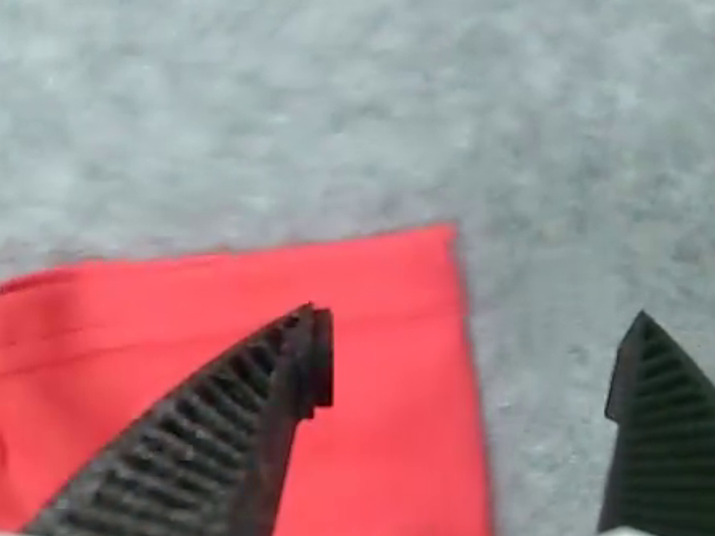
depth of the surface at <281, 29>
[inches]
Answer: 6.1
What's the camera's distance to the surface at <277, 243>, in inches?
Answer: 6.4
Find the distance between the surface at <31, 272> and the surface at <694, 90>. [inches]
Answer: 5.9
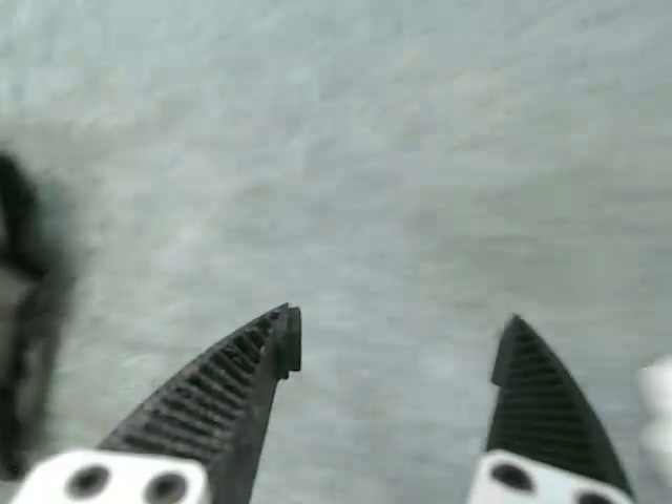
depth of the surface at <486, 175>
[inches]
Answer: 7.0
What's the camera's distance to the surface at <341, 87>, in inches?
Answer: 6.9
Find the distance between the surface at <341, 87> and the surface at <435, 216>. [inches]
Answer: 2.3
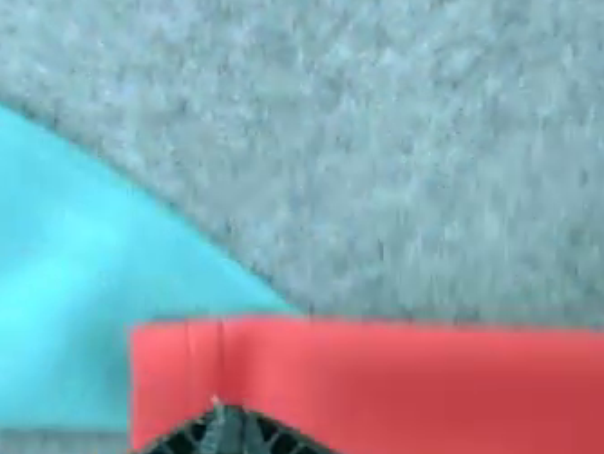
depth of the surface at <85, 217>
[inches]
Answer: 6.5
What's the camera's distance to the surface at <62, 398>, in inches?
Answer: 6.2
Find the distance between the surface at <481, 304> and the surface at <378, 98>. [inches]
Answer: 1.9
